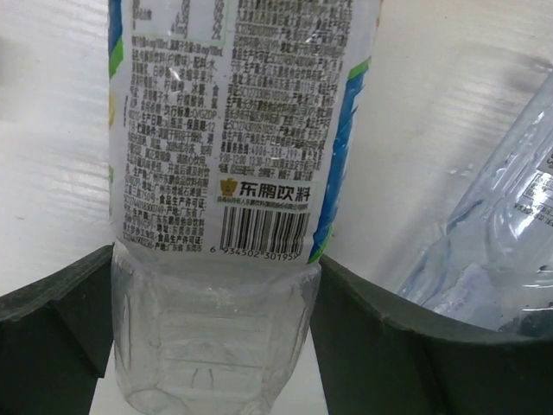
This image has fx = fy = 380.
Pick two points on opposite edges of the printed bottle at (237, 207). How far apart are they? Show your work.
Actual size ≈ 5.8 cm
Edge pixels: (110, 207), (335, 207)
Size in pixels = 335 - 110 = 225 px
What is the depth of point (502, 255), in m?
0.127
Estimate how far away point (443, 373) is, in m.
0.052
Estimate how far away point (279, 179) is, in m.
0.087
